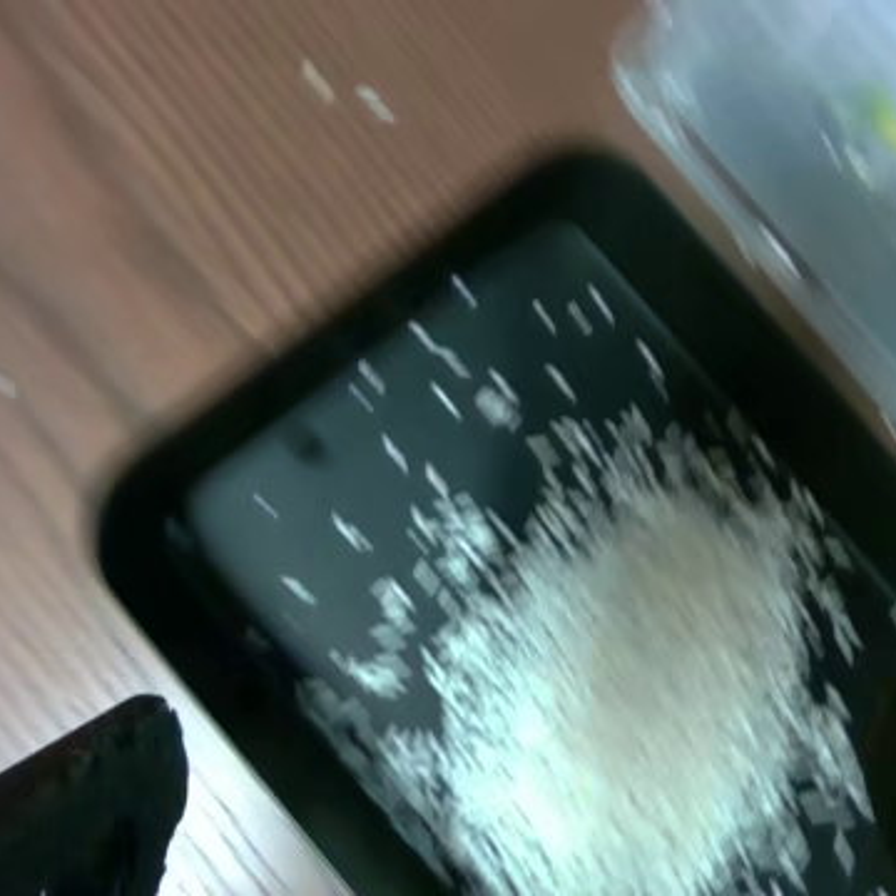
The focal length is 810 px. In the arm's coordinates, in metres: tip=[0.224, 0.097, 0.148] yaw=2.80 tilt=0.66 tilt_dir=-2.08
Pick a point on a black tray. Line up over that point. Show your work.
Black tray: pixel (581, 232)
Spot straight below the gripper: (447, 655)
Error right in the picture ≈ 0.041 m
Error up in the picture ≈ 0.141 m
Picture right, in the arm's axes = (cos(yaw), sin(yaw)) = (cos(2.80), sin(2.80)) = (-0.942, 0.335)
Picture up, in the arm's axes = (-sin(yaw), cos(yaw)) = (-0.335, -0.942)
Move = error right · picture right + error up · picture up = 0.041 · (-0.942, 0.335) + 0.141 · (-0.335, -0.942) = (-0.086, -0.119) m
Goal = tip + move = (0.224, 0.097) + (-0.086, -0.119) = (0.138, -0.022) m
Length of the move = √((-0.086)² + (-0.119)²) = 0.147 m
Lined up before the move (within 0.02 m)? 0.147 ≥ 0.02, so no
